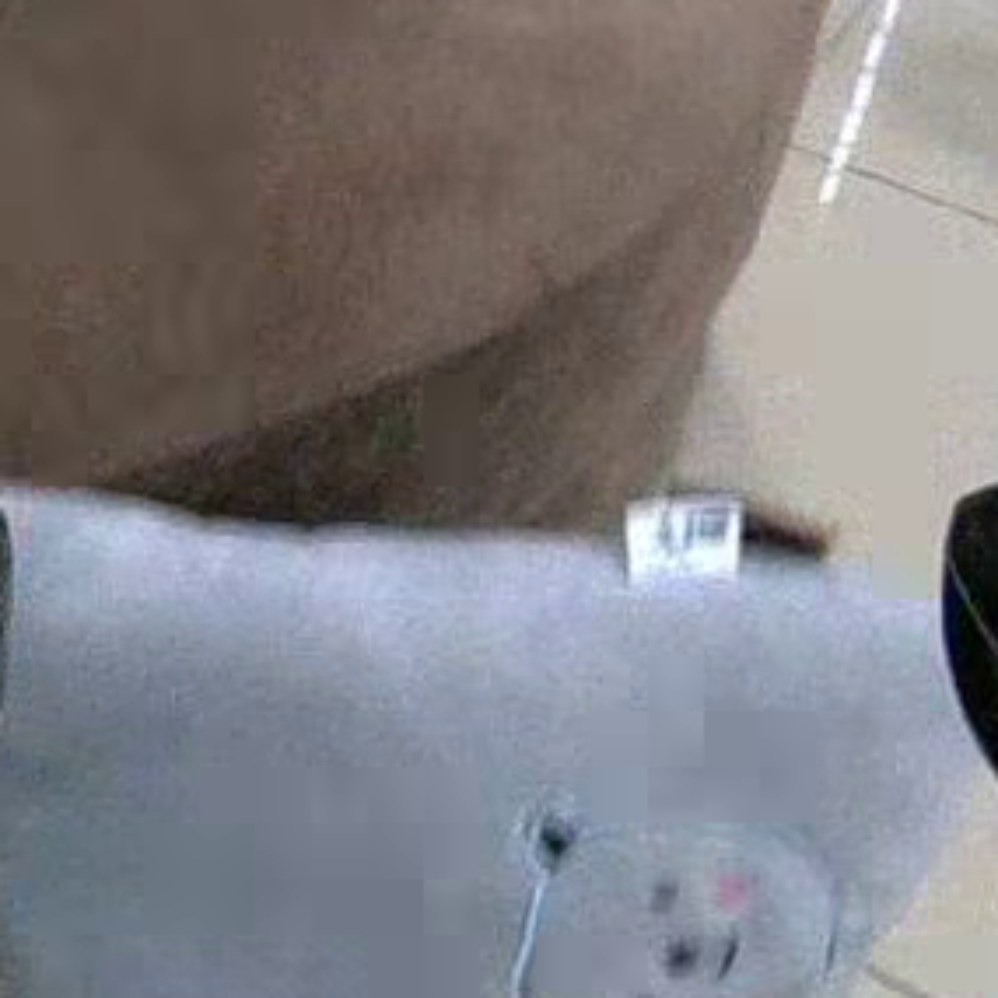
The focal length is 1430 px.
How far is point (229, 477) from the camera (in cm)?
39.9
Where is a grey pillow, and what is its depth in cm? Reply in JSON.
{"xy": [449, 877], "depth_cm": 33.3}
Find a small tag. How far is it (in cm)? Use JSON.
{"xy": [684, 537], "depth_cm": 36.4}
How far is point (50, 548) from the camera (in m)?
0.349
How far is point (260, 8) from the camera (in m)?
0.430
